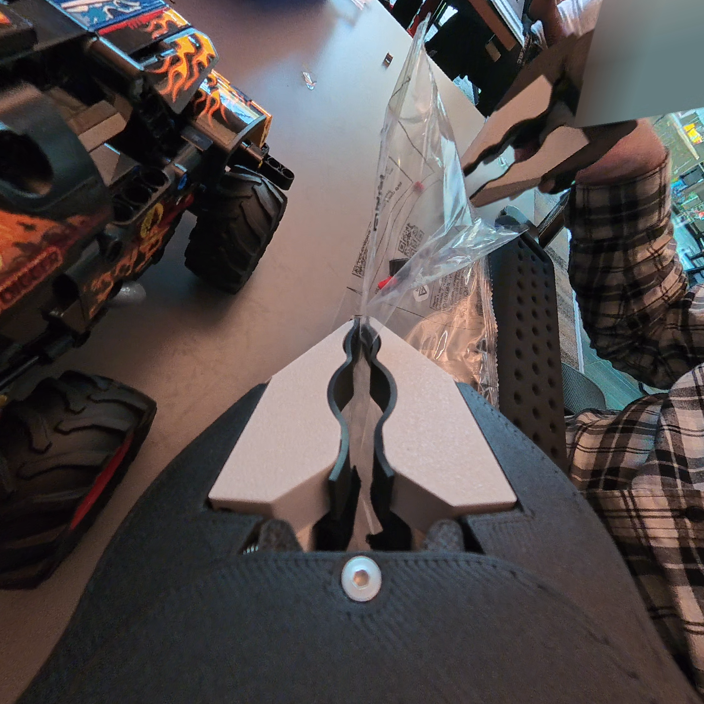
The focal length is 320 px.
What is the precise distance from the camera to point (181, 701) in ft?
0.127

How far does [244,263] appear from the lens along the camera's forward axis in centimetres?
14.1

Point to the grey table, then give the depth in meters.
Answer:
(333, 98), 0.293 meters

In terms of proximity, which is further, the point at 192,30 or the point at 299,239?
the point at 299,239

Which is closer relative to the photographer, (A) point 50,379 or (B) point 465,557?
(B) point 465,557

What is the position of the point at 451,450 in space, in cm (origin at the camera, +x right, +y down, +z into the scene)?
(2.3, 2.3, 7.4)

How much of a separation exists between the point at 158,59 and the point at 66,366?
110mm

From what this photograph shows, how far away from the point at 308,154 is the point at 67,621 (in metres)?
0.283

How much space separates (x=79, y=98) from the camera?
0.080 metres

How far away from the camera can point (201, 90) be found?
109 millimetres

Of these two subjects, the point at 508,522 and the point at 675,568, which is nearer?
the point at 508,522

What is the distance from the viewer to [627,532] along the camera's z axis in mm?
240

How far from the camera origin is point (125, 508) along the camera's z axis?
0.403ft

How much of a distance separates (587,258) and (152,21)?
0.460 m

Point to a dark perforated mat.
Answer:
[523,325]

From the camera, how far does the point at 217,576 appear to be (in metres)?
0.050

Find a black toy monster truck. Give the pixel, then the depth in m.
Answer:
[105,118], 0.084 m

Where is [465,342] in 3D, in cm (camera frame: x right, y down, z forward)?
(7.5, -0.6, 20.9)

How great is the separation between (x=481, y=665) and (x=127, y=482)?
0.134 metres

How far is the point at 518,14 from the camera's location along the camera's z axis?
1.273m

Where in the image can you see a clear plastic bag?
(415, 160)
